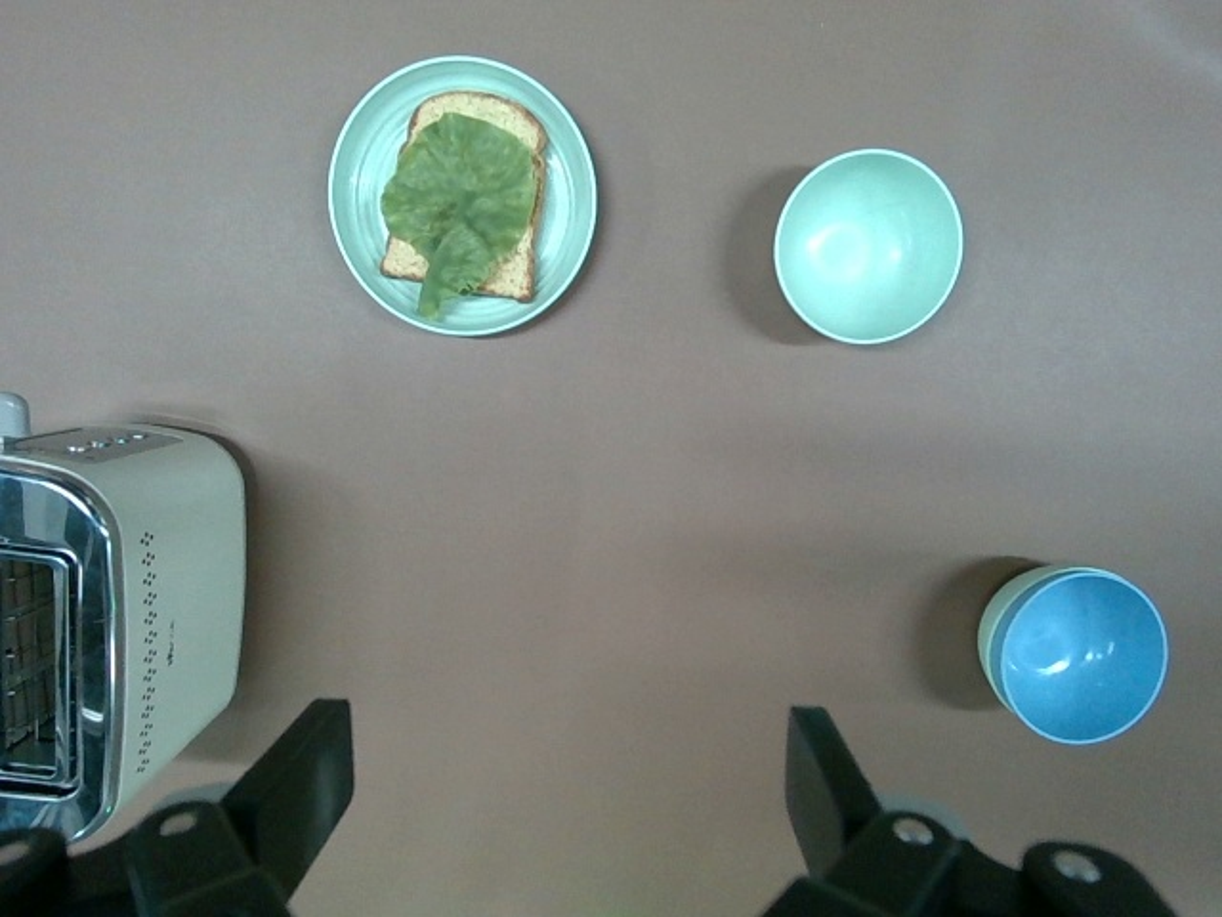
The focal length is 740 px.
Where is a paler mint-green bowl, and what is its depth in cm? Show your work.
Pixel: (867, 253)
Edge pixels: (868, 149), (868, 342)
Apparent size = 342 - 149 = 193 px
Actual size ≈ 13.5 cm
Depth = focal length × actual size / apparent size = 740 × 13.5 / 193 = 51.8 cm
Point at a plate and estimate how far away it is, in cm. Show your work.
Pixel: (375, 128)
Edge pixels: (463, 56), (463, 335)
Apparent size = 335 - 56 = 279 px
Actual size ≈ 20.1 cm
Depth = focal length × actual size / apparent size = 740 × 20.1 / 279 = 53.3 cm
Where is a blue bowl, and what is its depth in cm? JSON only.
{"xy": [1072, 635], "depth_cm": 60.9}
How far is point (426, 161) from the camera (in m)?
0.537
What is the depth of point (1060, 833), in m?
0.661
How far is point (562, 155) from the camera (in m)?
0.554
